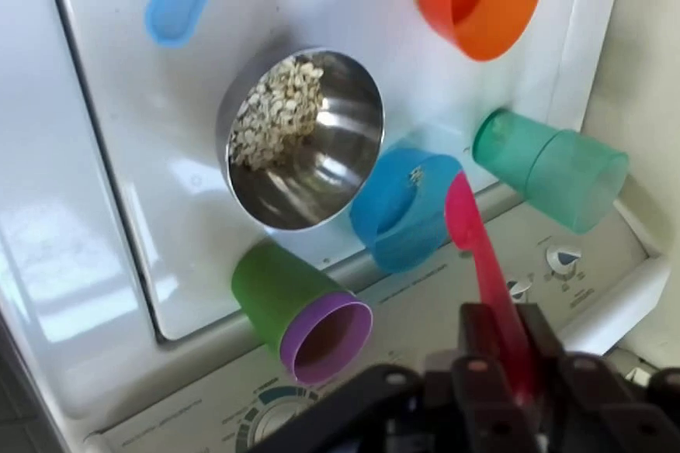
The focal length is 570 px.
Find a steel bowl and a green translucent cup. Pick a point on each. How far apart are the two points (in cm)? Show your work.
Steel bowl: at (293, 195), depth ≈ 41.5 cm
Green translucent cup: at (559, 165), depth ≈ 53.5 cm
Gap across the image ≈ 23.4 cm
Depth gap = 53.5 - 41.5 = 12.0 cm
Total distance = √(gap across the image² + depth gap²) = √(23.4² + 12.0²) = 26.3 cm
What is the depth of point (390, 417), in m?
0.11
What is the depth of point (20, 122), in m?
0.31
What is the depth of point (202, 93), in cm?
36.7
